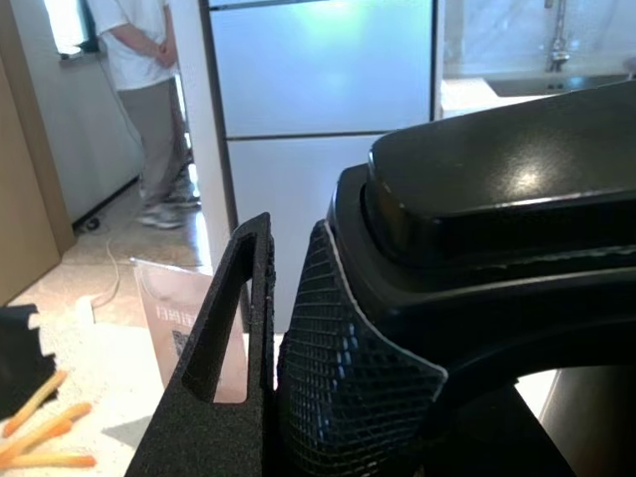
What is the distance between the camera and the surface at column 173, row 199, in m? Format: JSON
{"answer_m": 3.43}

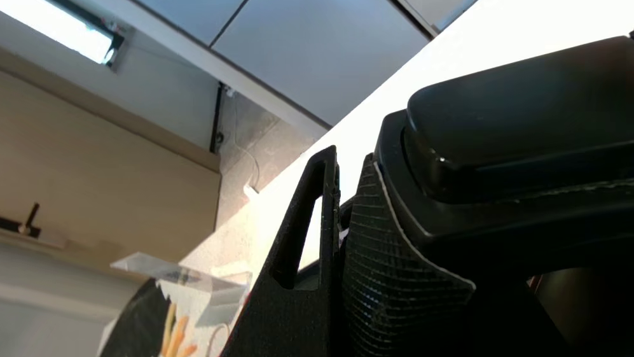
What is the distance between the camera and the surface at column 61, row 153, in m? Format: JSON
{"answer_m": 2.46}

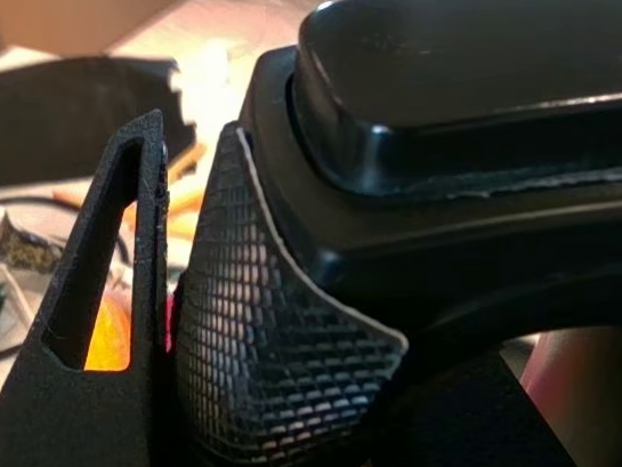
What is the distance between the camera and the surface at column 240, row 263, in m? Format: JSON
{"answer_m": 0.07}

